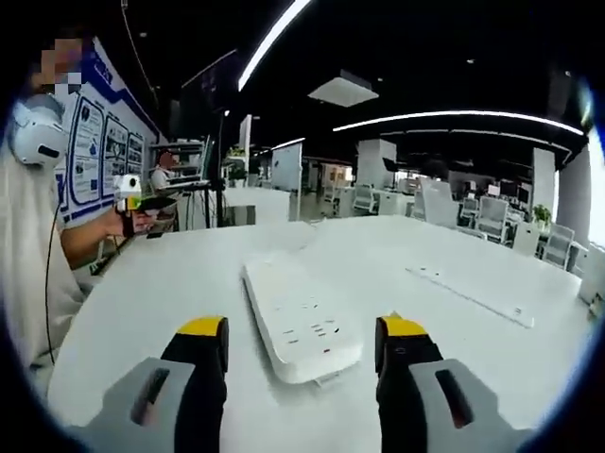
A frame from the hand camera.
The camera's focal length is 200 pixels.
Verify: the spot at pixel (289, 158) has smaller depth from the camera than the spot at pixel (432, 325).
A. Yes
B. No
B

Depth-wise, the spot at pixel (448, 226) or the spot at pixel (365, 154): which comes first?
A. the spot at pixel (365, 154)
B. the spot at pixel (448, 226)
B

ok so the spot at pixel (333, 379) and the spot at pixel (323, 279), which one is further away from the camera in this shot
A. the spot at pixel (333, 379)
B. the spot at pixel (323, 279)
B

